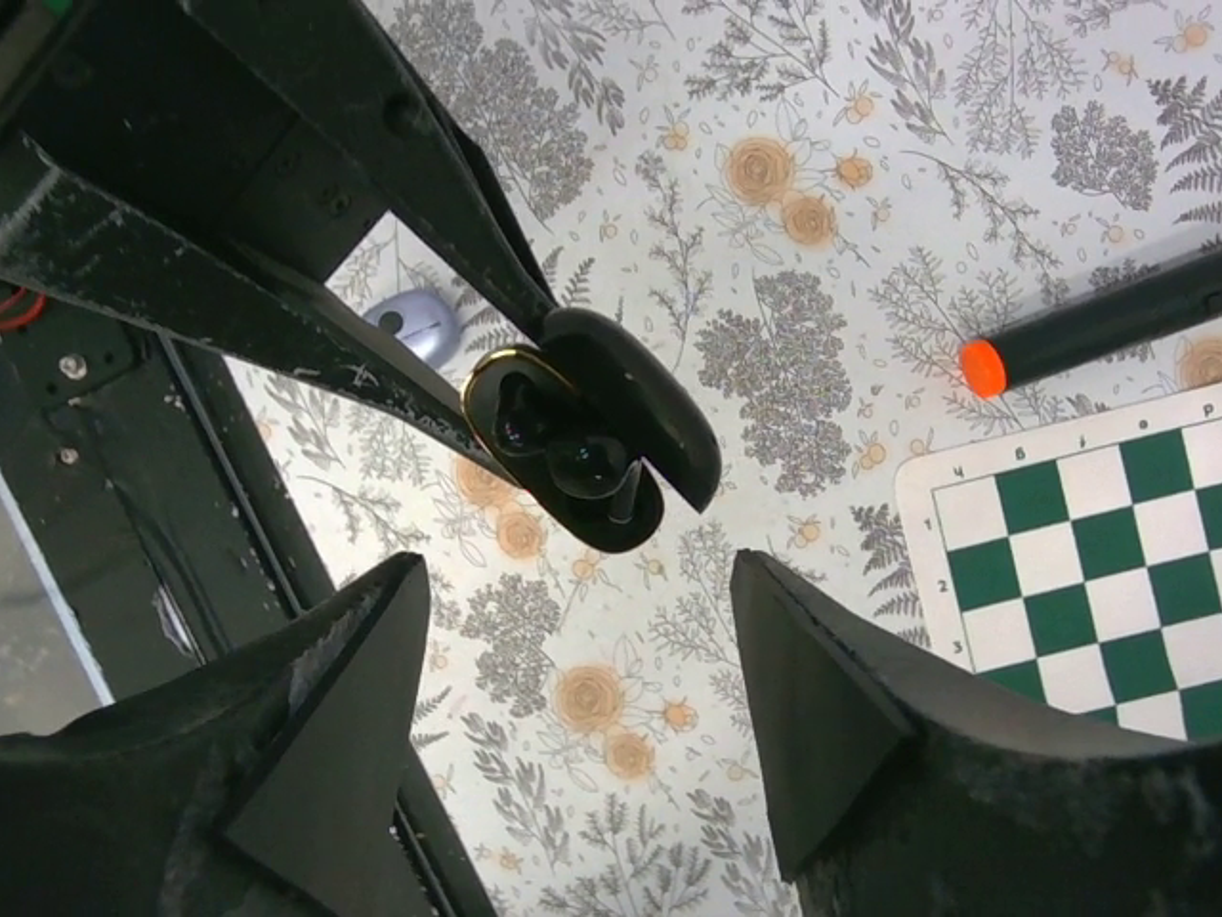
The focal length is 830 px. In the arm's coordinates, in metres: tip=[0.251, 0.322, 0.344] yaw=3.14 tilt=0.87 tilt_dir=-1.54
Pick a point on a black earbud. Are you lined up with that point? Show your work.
Black earbud: at (598, 461)
Where the gripper would land, going straight down: (588, 549)
Gap right in the image ~ 0.003 m
Gap up in the image ~ 0.020 m
Image right, in the arm's axes = (cos(yaw), sin(yaw)) = (cos(3.14), sin(3.14)) = (-1.000, 0.002)
Image up, in the arm's axes = (-sin(yaw), cos(yaw)) = (-0.002, -1.000)
Move = gap right * image right + gap up * image up = 0.003 * (-1.000, 0.002) + 0.020 * (-0.002, -1.000) = (-0.003, -0.020) m
Goal = tip + move = (0.251, 0.322) + (-0.003, -0.020) = (0.248, 0.302) m
Length of the move = sqrt((-0.003)**2 + (-0.020)**2) = 0.02022 m
Lined up (within 0.02 m)? 0.02022 >= 0.02, so no
